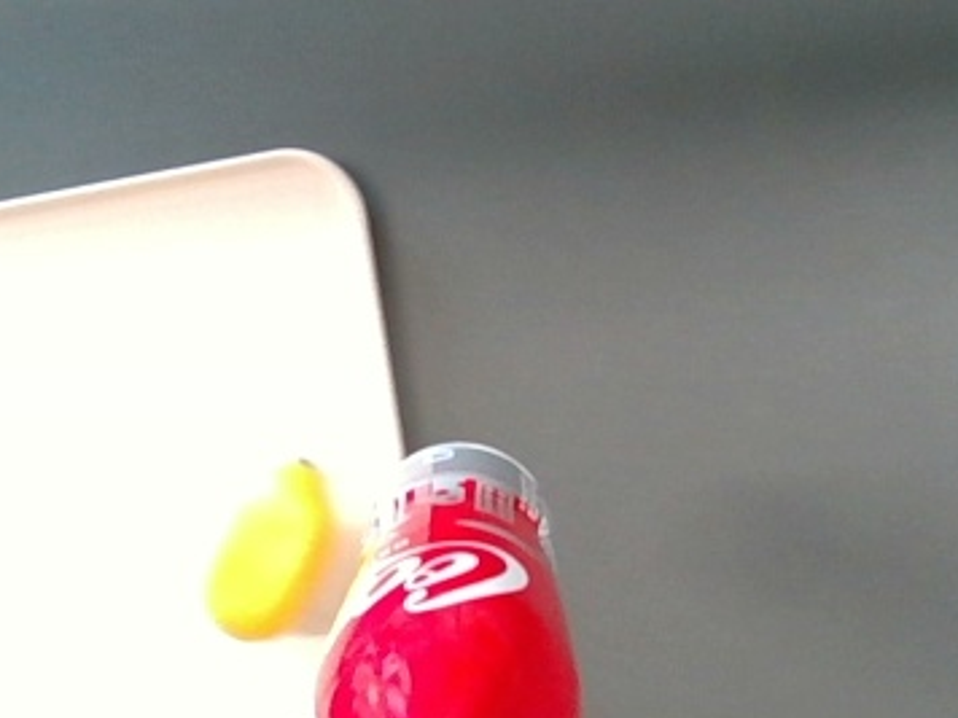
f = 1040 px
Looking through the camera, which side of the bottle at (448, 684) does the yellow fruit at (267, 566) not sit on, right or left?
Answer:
right
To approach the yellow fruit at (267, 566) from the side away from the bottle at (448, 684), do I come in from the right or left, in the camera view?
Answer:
left
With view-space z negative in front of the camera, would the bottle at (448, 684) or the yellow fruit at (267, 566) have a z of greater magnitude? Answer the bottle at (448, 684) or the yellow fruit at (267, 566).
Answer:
the yellow fruit
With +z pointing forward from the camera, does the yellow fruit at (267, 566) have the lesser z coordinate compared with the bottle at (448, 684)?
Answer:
no
